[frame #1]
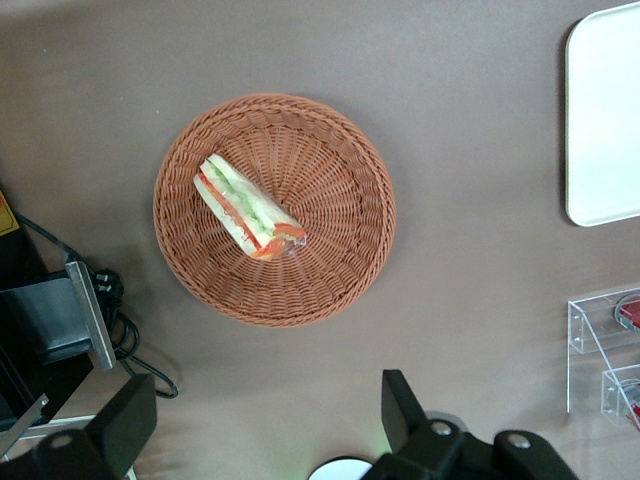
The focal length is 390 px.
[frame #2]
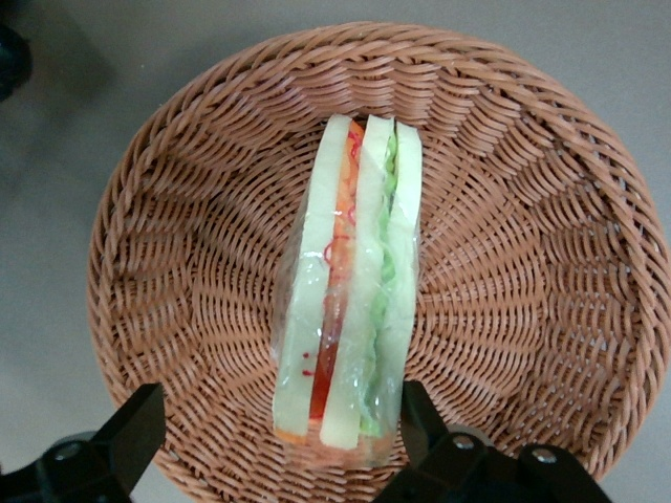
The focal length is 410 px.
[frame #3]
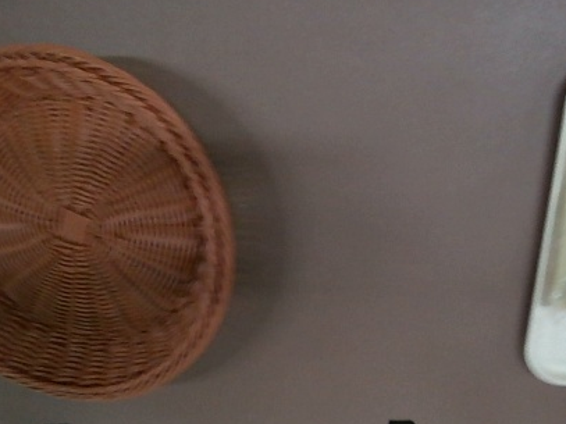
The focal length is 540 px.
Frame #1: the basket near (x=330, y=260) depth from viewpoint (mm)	536
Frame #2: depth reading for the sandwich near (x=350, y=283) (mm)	155
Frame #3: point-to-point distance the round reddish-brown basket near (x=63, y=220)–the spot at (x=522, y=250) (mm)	387
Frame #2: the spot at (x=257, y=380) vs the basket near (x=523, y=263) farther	spot at (x=257, y=380)
